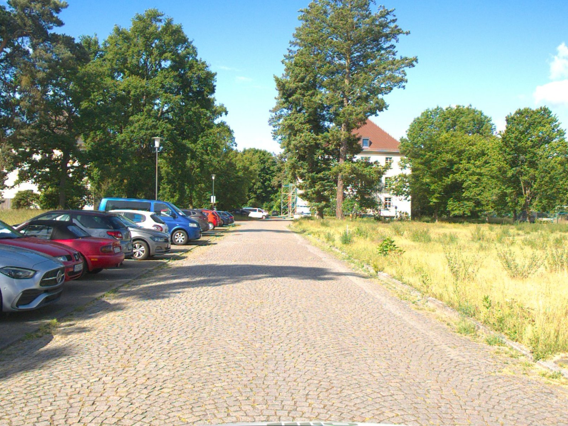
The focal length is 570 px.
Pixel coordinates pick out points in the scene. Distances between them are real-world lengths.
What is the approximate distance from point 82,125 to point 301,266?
56243mm

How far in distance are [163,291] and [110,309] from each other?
1.90 metres

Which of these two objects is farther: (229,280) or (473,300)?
(229,280)

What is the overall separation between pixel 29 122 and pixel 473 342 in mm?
51381

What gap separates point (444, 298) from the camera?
10.1 meters

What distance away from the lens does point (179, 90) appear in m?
77.5

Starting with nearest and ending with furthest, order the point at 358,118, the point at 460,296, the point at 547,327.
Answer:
the point at 547,327 → the point at 460,296 → the point at 358,118

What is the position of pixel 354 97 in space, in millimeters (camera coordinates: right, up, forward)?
(7935, 12522, 64975)

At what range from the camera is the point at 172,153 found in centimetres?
7698

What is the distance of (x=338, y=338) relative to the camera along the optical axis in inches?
266

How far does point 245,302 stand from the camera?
938 centimetres

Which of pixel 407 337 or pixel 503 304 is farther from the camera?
pixel 503 304

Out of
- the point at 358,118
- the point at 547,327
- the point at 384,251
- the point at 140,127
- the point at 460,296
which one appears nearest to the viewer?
the point at 547,327

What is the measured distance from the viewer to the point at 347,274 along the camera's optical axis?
14202 millimetres

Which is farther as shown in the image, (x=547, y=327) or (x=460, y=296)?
(x=460, y=296)

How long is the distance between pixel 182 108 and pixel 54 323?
6751 cm

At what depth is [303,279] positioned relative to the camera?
12.8 meters

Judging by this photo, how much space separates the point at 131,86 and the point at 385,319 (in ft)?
224

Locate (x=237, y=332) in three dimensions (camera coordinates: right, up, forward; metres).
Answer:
(-0.58, -1.43, 7.19)

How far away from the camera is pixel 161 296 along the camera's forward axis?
1015cm

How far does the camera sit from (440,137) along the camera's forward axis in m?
71.6

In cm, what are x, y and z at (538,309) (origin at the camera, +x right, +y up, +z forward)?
(349, -126, 789)

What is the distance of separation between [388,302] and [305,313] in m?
2.15
